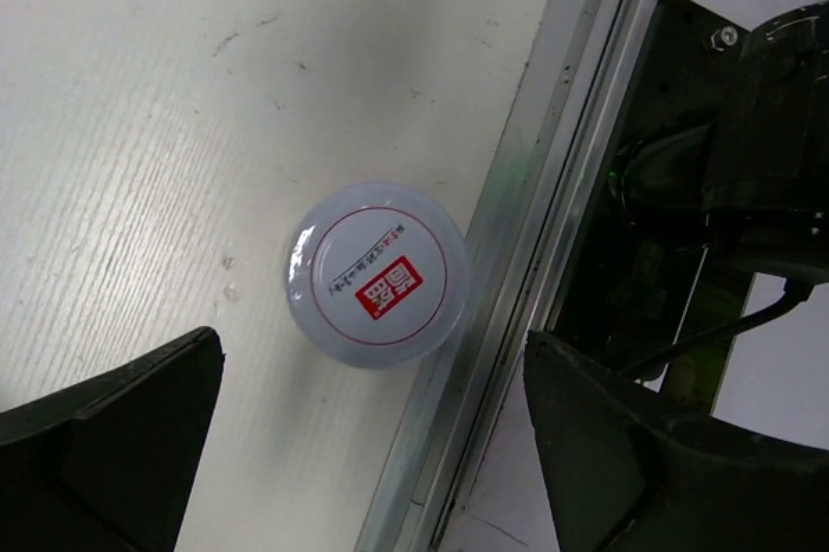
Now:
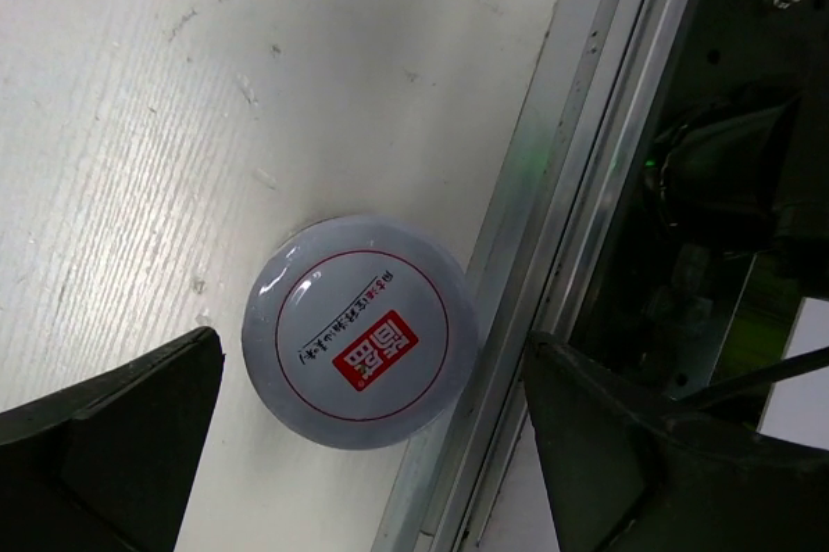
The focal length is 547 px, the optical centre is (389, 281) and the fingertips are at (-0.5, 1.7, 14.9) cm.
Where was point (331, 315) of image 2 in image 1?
[355, 257]
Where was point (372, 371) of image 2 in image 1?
[386, 303]
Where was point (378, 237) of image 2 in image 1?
[393, 198]
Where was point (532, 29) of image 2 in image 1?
[514, 60]
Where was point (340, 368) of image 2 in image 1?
[361, 300]
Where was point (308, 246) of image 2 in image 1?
[338, 203]
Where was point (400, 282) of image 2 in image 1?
[410, 233]
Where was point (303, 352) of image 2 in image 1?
[332, 286]
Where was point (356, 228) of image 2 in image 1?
[374, 191]
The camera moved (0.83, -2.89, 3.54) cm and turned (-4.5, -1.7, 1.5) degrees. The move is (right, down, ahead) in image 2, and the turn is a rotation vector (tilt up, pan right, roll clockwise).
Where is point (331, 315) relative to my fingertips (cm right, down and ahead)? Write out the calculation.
Match in image 1: (355, 257)
Lens distortion: small
Without the rotation = (355, 257) rotated by (4.5, 1.7, -1.5) degrees = (370, 214)
Disparity in y = 214 - 315 = -101 px
Pixels from centre = 214 - 281 = -67 px
Depth = (focal length · move down - pixels from centre · move ahead) / disparity = (547 · (-2.89) - (-67) · 3.54) / (-101) = (-1580.83 - (-237.18)) / (-101) = -1343.65 / (-101) = 13.3 cm
Right of the camera = (x - centre x) · depth / focal length = (331 - 389) · 13.3 / 547 = -1.4 cm
Down from the camera = (y - centre y) · depth / focal length = (315 - 281) · 13.3 / 547 = 0.8 cm
From the fingertips = (right, down, depth) - fingertips = (-1.4, 0.8, 13.3) - (-0.5, 1.7, 14.9) = (-0.9, -0.9, -1.6) cm
Between the fingers? no
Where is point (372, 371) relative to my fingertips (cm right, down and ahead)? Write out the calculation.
Match in image 1: (386, 303)
Lens distortion: small
Without the rotation = (386, 303) rotated by (4.5, 1.7, -1.5) degrees = (402, 260)
Disparity in y = 260 - 371 = -111 px
Pixels from centre = 260 - 281 = -21 px
Depth = (focal length · move down - pixels from centre · move ahead) / disparity = (547 · (-2.89) - (-21) · 3.54) / (-111) = (-1580.83 - (-74.34)) / (-111) = -1506.49 / (-111) = 13.6 cm
Right of the camera = (x - centre x) · depth / focal length = (372 - 389) · 13.6 / 547 = -0.4 cm
Down from the camera = (y - centre y) · depth / focal length = (371 - 281) · 13.6 / 547 = 2.2 cm
From the fingertips = (right, down, depth) - fingertips = (-0.4, 2.2, 13.6) - (-0.5, 1.7, 14.9) = (0.1, 0.5, -1.3) cm
Between the fingers? yes
